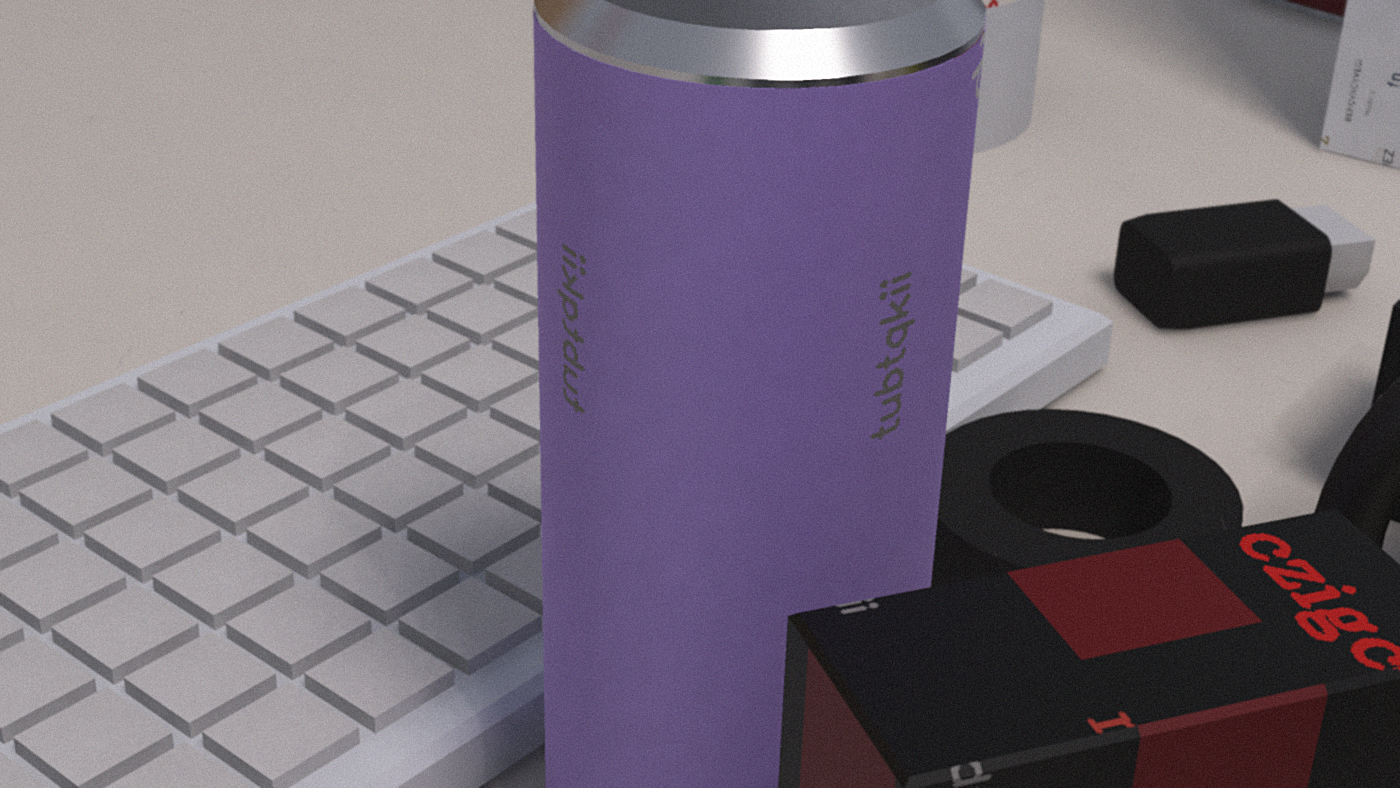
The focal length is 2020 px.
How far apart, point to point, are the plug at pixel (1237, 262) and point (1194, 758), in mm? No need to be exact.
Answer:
264
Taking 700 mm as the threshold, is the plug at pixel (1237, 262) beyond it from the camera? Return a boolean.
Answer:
False
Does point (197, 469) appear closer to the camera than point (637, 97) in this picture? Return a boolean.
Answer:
False
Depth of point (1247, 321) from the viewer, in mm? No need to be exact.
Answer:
453
